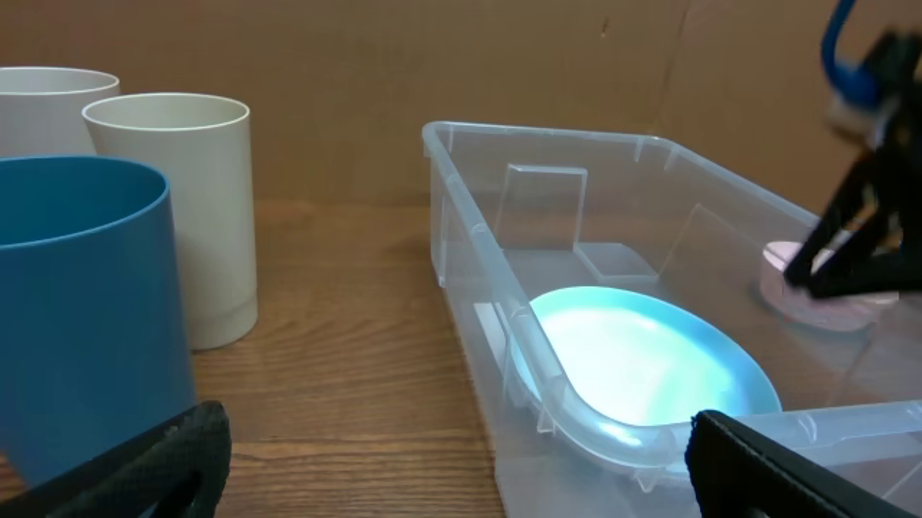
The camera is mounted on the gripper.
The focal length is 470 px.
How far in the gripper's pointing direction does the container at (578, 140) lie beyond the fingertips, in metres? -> Close to 0.391 m.
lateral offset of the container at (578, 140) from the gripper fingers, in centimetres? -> 11.3 cm to the right, approximately.
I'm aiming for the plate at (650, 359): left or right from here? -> Confirmed: right.
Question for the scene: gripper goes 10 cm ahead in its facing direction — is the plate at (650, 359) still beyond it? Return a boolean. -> True
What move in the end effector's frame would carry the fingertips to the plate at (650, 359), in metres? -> You'd move 0.145 m to the right, 0.155 m down and 0.220 m forward.
